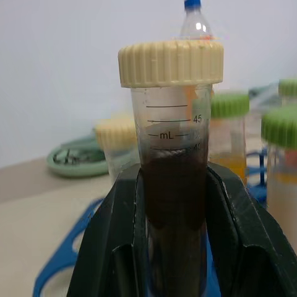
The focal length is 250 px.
Q1. In three-dimensional space, how far apart are point 148,224 and the cream cap seen at 170,65? Reply in plain English.
A1. Straight-line distance, point 148,224 to the cream cap seen at 170,65: 5.8 centimetres.

Q2. In three-dimensional space, how far apart are point 180,265 and point 57,154? Tell me briefly.
A2. Straight-line distance, point 180,265 to point 57,154: 39.1 centimetres.

Q3. In three-dimensional space, how far apart are point 178,243 and point 246,190? Tell me briefly.
A3. Straight-line distance, point 178,243 to point 246,190: 3.3 centimetres.

Q4. In three-dimensional space, how far apart are point 162,99 and point 126,163? Tell me briefly.
A4. Straight-line distance, point 162,99 to point 126,163: 8.1 centimetres.

